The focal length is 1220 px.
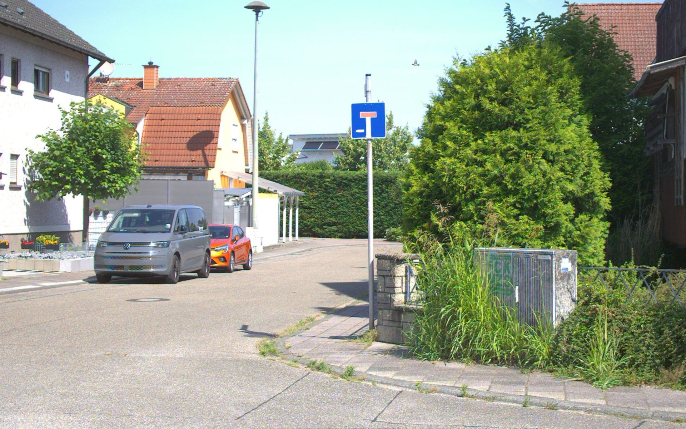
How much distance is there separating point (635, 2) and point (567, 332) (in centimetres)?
4592

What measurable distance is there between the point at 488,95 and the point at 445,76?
42.0 inches

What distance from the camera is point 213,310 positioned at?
20.2m

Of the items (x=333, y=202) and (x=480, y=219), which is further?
(x=333, y=202)

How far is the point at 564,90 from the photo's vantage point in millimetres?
17461

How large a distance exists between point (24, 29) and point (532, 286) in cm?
2707

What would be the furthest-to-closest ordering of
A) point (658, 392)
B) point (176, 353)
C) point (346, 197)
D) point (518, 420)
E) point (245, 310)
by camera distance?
point (346, 197)
point (245, 310)
point (176, 353)
point (658, 392)
point (518, 420)

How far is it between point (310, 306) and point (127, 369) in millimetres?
9575

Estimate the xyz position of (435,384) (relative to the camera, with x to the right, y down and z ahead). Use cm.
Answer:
(84, 153, 1080)

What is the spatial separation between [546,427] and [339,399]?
6.56 ft

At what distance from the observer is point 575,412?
9.46 metres

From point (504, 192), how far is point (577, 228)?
3.86ft

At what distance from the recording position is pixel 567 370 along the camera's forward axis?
36.7ft

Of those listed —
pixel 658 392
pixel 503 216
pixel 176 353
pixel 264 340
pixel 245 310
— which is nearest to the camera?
pixel 658 392

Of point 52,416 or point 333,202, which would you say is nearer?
point 52,416

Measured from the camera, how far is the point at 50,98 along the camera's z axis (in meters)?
37.7

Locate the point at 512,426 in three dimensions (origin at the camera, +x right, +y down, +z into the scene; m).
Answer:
(1.24, 1.55, 8.87)

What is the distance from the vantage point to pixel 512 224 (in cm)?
1693

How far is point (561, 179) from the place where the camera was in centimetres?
1684

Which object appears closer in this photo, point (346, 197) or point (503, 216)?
point (503, 216)

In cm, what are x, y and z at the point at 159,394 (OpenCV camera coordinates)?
(-153, 155, 1034)

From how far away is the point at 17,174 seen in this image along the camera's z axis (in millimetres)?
35265

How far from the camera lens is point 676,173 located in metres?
20.1
